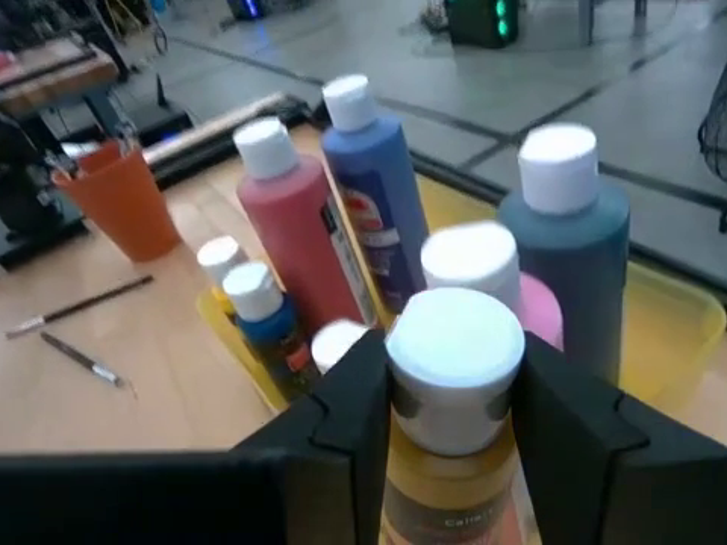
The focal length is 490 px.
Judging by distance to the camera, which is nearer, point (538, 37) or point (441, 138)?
point (441, 138)

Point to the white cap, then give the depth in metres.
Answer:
(452, 347), 0.092 metres

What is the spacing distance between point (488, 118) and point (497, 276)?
2583mm

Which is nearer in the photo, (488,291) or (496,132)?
(488,291)

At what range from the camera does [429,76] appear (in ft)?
10.56

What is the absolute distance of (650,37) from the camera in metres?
2.75

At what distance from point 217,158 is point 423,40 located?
144.79 inches

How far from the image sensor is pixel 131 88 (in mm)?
4490

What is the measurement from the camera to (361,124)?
278 millimetres

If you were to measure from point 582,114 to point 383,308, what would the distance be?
2.31 meters

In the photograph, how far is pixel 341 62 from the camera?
3.96 metres

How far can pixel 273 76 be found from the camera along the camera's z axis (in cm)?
411.4

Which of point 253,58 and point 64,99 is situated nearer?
point 64,99

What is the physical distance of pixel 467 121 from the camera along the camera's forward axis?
8.392ft

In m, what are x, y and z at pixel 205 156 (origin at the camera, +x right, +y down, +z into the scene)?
(-0.212, -0.157, 0.684)

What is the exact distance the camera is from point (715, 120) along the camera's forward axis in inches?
63.93

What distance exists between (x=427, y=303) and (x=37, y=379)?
1.449 feet

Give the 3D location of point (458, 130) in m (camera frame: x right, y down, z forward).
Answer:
(0.491, -0.730, 2.493)
